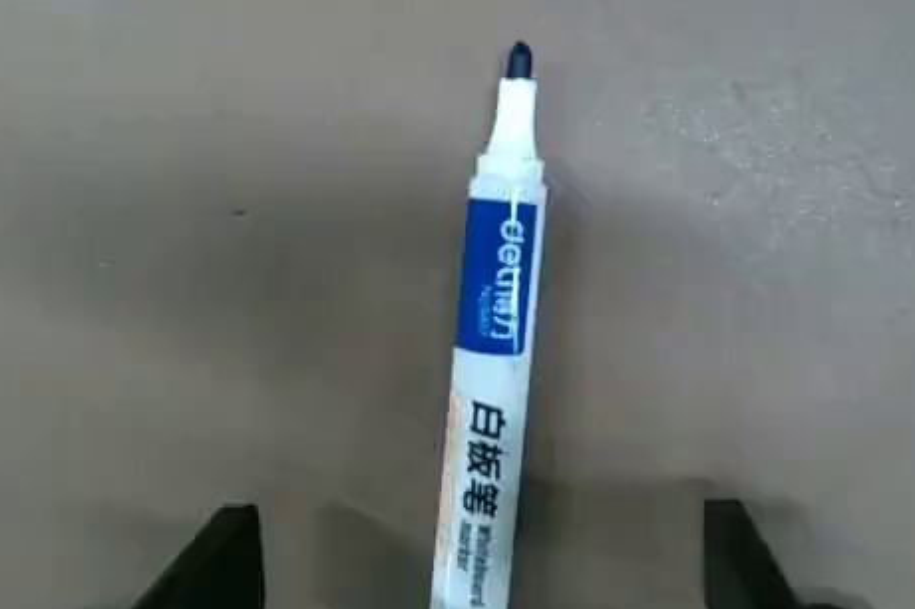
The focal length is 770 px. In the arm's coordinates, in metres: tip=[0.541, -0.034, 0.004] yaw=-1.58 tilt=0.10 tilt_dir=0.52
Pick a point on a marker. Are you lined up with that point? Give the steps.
Marker: pixel (490, 379)
Going straight down, the gripper lands at: (489, 510)
Gap right in the image: about 0.003 m
Gap up in the image: about 0.029 m
Image right, in the arm's axes = (cos(yaw), sin(yaw)) = (cos(-1.58), sin(-1.58)) = (-0.009, -1.000)
Image up, in the arm's axes = (-sin(yaw), cos(yaw)) = (1.000, -0.009)
Move = gap right * image right + gap up * image up = 0.003 * (-0.009, -1.000) + 0.029 * (1.000, -0.009) = (0.029, -0.003) m
Goal = tip + move = (0.541, -0.034) + (0.029, -0.003) = (0.570, -0.037) m
Length of the move = sqrt(0.029^2 + (-0.003)^2) = 0.029 m
Lined up (within 0.02 m)? 0.029 >= 0.02, so no
